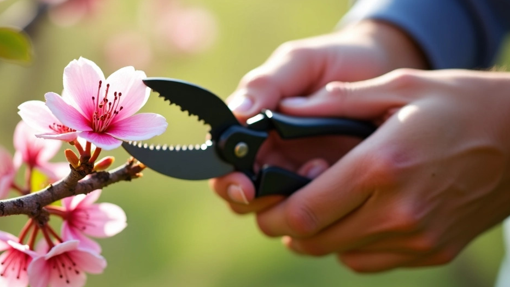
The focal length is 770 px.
At what distance from the camera does the pruning shears seen at (x=234, y=139) appear?
Around 39.8 centimetres.
Checking: how far is the cherry blossom flower seen at (x=100, y=106) from my camera right now?
Around 30.5 centimetres.
Distance of the shears grip seen at (x=309, y=126) from the lens?
Around 41.9 centimetres.
Depth check: is the spot at (x=475, y=48) in front of the spot at (x=133, y=94) from the camera's point of view? (Y/N)
N.
